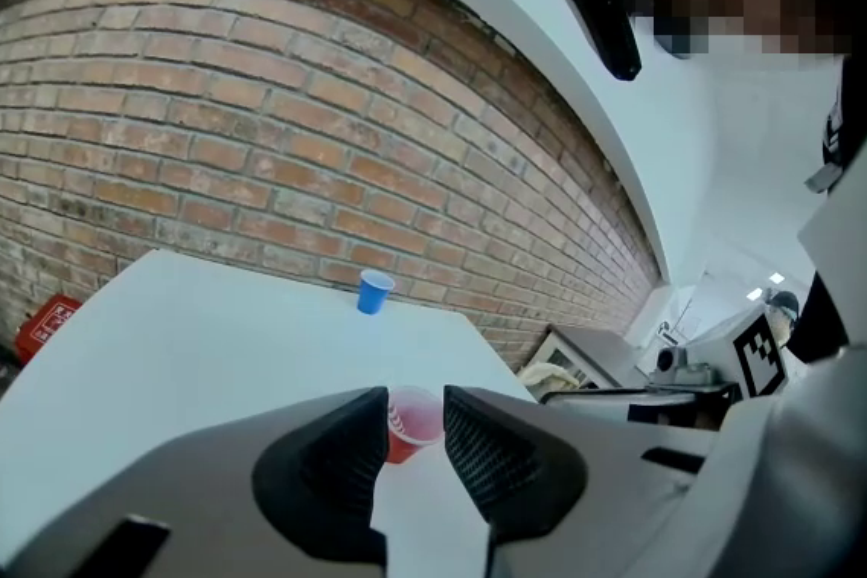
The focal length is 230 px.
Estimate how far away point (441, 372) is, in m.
0.42
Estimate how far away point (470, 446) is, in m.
0.08
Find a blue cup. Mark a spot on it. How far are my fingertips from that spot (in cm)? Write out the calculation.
Where the fingertips would meet: pixel (433, 380), depth ≈ 11.0 cm
Blue cup: pixel (374, 292), depth ≈ 47.6 cm
Ahead = object depth - fingertip depth = 47.6 - 11.0 = 36.6 cm
Right of the fingertips ≈ -9.9 cm
Down from the fingertips ≈ -1.8 cm
Total distance = sqrt(ahead^2 + right^2 + down^2) = sqrt(36.6^2 + (-9.9)^2 + (-1.8)^2) = 38.0 cm
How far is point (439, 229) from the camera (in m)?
0.59
